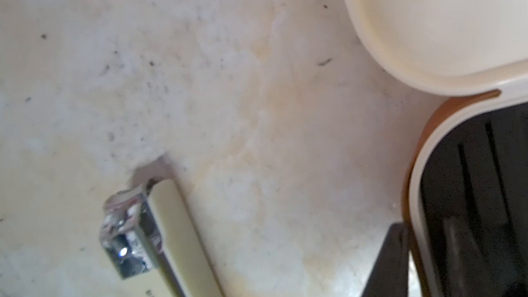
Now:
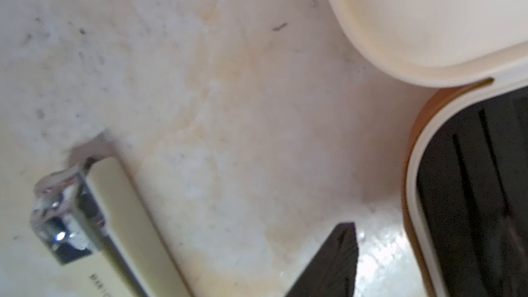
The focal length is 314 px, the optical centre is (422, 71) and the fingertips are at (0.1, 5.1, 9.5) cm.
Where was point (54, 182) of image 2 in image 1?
[121, 200]
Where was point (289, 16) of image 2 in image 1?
[333, 52]
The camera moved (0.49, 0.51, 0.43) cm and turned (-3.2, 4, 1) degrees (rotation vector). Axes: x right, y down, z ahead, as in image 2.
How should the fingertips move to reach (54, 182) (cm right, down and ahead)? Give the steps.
In image 1: (121, 200)
Lens distortion: small
With the camera's turn undone = (121, 200) rotated by (3.2, -4, -1) degrees = (86, 194)
Shift in x = 86 - 54 = 32 px
Pixels from centre = 86 - 422 = -336 px
Depth = (focal length · move right - pixels from centre · move ahead) / shift = (314 · 0.49 - (-336) · 0.43) / 32 = (153.86 - (-144.48)) / 32 = 298.34 / 32 = 9.3 cm
Right of the camera ≈ -10.9 cm
Down from the camera ≈ 3.1 cm
Offset = (right, down, depth) - fingertips = (-10.9, 3.1, 9.3) - (0.1, 5.1, 9.5) = (-11.0, -2.0, -0.2) cm
Between the fingers? no
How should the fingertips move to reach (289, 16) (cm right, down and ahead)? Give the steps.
In image 1: (333, 52)
Lens distortion: small
With the camera's turn undone = (333, 52) rotated by (3.2, -4, -1) degrees = (308, 35)
Shift in x = 308 - 289 = 19 px
Pixels from centre = 308 - 422 = -114 px
Depth = (focal length · move right - pixels from centre · move ahead) / shift = (314 · 0.49 - (-114) · 0.43) / 19 = (153.86 - (-49.02)) / 19 = 202.88 / 19 = 10.7 cm
Right of the camera = (x - centre x) · depth / focal length = (289 - 422) · 10.7 / 314 = -4.5 cm
Down from the camera = (y - centre y) · depth / focal length = (16 - 71) · 10.7 / 314 = -1.9 cm
Offset = (right, down, depth) - fingertips = (-4.5, -1.9, 10.7) - (0.1, 5.1, 9.5) = (-4.6, -7.0, 1.2) cm
Between the fingers? no
